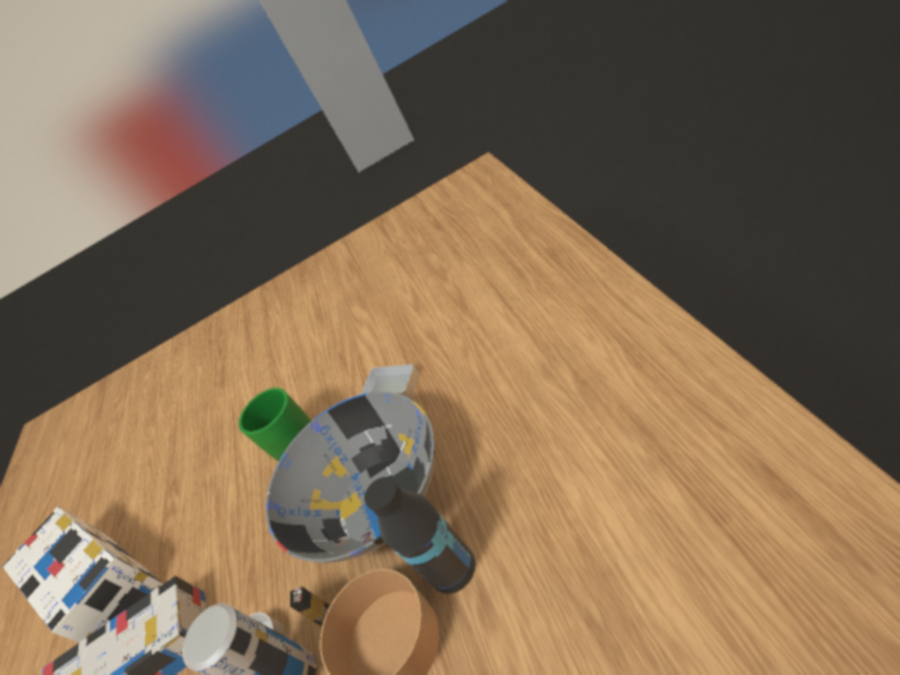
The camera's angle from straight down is 50°.
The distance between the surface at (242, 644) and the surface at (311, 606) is 3.6 inches.
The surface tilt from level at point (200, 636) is 0°.
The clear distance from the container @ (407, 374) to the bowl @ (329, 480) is 2.4 inches.
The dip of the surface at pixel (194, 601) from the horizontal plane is 90°.
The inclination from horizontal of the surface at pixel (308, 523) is 52°.
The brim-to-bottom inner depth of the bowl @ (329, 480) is 2.9 inches.
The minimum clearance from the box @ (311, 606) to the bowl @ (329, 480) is 0.9 inches.
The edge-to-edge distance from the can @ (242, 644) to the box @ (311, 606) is 0.9 inches.
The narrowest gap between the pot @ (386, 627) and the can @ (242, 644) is 1.2 inches.
